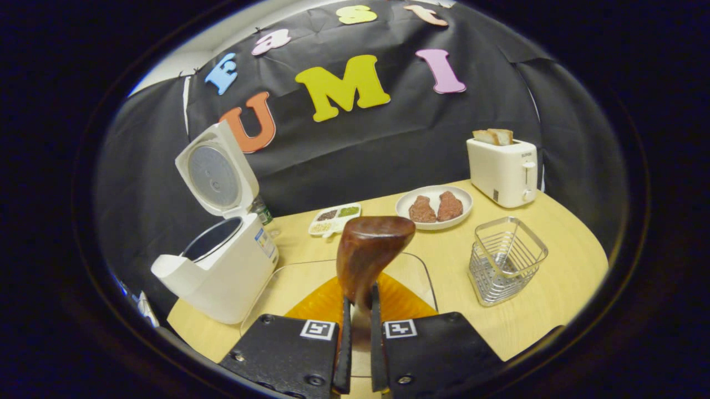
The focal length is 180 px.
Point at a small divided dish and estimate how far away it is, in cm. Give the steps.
Location: (334, 219)
Edge pixels: (308, 230), (361, 209)
Apparent size = sqrt((361 - 308)^2 + (230 - 209)^2) = 57 px
Real size ≈ 18.6 cm
Depth = focal length * real size / apparent size = 180 * 18.6 / 57 = 58.7 cm
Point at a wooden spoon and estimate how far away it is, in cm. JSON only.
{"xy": [369, 252], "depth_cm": 8.0}
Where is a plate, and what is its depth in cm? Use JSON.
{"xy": [435, 202], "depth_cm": 49.1}
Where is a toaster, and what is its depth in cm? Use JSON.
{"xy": [503, 163], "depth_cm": 28.8}
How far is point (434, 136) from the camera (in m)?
0.69
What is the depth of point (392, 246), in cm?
7.7
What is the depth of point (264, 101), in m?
0.60
